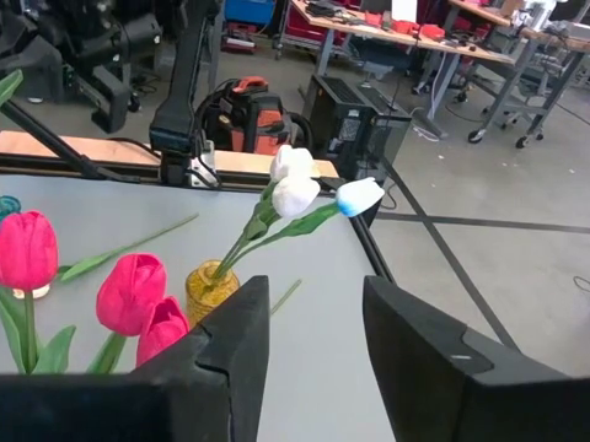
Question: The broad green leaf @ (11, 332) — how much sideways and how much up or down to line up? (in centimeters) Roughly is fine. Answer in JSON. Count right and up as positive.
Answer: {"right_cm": -17, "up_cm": -9}

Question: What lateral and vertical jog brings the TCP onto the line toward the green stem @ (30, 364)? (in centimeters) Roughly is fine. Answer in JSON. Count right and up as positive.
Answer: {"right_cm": -16, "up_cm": -11}

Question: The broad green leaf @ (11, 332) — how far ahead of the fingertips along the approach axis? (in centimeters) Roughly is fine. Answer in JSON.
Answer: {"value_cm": 10}

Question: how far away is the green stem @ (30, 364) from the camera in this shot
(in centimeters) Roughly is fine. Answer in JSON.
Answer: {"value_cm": 24}

